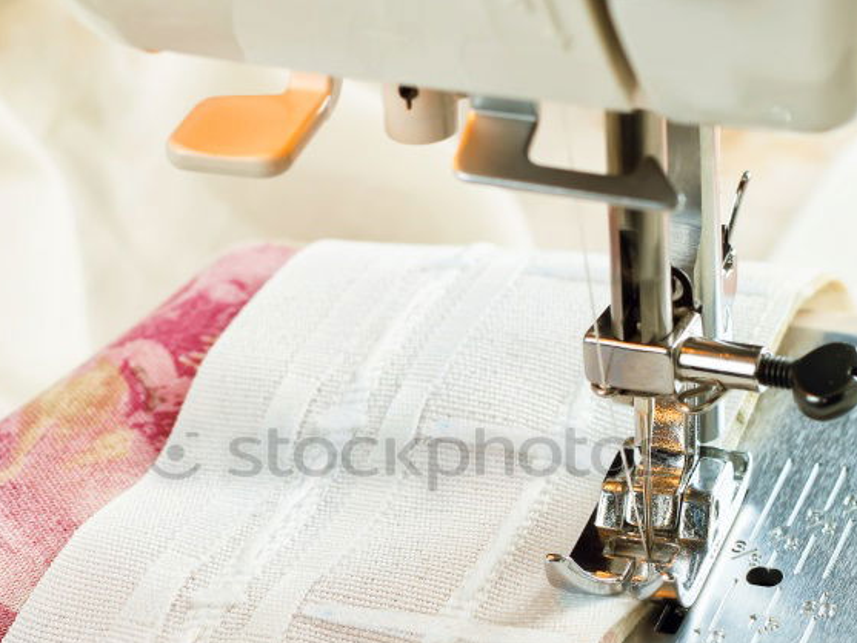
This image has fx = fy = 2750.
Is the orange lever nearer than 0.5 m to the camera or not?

Yes.

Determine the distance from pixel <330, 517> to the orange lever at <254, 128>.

~0.056 m.

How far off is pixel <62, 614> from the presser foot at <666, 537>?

~0.080 m.

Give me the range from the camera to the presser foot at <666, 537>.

~0.365 m.

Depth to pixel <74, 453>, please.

~0.391 m.

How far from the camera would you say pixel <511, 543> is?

~0.365 m.

